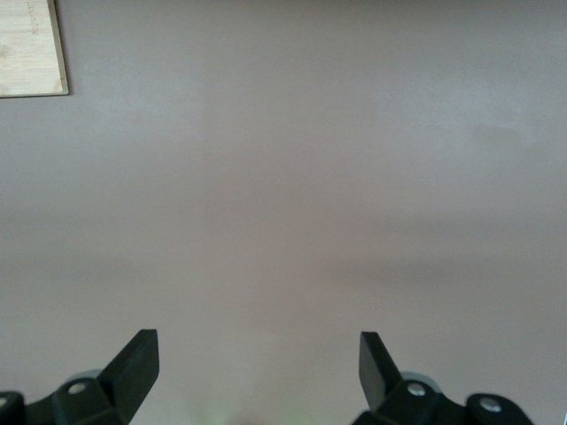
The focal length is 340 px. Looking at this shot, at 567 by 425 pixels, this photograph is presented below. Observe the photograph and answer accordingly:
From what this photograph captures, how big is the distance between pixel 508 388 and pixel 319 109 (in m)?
0.66

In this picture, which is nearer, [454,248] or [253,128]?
[253,128]

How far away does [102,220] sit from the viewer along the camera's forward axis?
60.0 centimetres

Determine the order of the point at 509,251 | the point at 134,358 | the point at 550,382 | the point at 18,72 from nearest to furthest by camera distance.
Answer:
the point at 134,358 → the point at 18,72 → the point at 509,251 → the point at 550,382

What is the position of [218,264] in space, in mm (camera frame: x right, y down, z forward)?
(-121, 91, 619)

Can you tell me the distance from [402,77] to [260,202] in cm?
31.2

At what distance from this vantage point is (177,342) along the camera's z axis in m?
0.65

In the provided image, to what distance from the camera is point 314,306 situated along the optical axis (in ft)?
2.09

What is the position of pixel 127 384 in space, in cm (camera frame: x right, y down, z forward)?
(-5.6, 6.0, 12.0)

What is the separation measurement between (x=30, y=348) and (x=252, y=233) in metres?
0.48

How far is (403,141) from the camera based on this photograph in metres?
0.58

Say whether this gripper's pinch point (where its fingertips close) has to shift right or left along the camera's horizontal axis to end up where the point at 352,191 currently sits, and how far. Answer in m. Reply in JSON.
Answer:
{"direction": "right", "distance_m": 0.126}

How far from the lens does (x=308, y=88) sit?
558 millimetres

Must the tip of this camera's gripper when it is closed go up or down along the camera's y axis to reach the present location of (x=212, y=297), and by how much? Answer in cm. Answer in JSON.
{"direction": "down", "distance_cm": 9.4}

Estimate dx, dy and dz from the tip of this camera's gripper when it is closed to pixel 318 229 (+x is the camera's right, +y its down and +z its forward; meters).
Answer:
(0.069, -0.032, 0.443)

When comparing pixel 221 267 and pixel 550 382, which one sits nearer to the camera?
pixel 221 267

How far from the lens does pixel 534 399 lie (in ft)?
2.23

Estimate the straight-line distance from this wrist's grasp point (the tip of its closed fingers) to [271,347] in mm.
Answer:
528

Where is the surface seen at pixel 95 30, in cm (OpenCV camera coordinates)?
(-30.1, -29.0, 53.7)

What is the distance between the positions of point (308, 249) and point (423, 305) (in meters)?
0.24

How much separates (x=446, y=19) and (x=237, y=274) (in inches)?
21.56

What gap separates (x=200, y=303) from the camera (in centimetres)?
63.4

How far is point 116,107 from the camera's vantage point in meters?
0.56

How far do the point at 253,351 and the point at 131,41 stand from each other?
582mm

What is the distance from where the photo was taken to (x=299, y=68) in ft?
1.81

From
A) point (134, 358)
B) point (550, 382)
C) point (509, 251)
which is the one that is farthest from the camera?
point (550, 382)
